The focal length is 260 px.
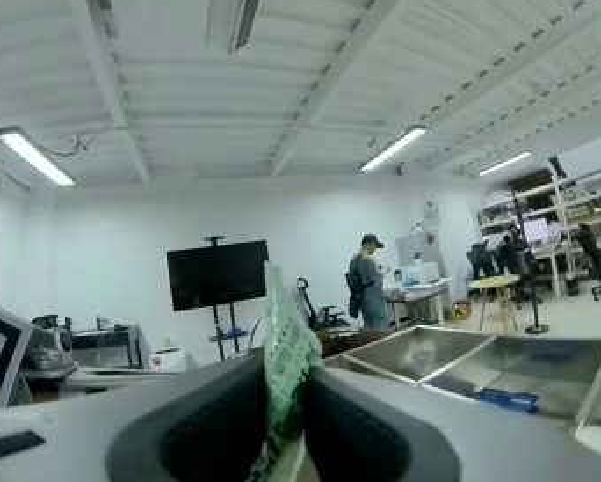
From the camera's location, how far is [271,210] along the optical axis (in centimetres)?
376.3

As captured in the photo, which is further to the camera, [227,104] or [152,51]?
[227,104]

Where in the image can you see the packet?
(275, 414)

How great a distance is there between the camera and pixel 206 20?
1.084m

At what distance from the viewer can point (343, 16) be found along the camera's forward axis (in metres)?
1.501

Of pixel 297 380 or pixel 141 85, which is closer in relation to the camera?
pixel 297 380

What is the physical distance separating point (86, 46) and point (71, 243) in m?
2.703

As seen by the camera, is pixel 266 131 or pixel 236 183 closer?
pixel 266 131

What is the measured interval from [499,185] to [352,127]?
379.5cm

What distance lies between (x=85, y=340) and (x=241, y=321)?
1922 mm

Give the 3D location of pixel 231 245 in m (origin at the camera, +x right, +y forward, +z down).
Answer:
(-0.860, 3.205, 0.058)

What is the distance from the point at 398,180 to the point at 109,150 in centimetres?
454.0

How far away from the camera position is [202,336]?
3205mm

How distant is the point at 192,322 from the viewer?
3186 millimetres

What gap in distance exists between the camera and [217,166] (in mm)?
3600

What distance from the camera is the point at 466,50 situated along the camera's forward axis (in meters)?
1.878

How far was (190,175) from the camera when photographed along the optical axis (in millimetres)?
3448

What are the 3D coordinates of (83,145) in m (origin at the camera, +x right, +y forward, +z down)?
(-1.960, 1.870, -0.855)
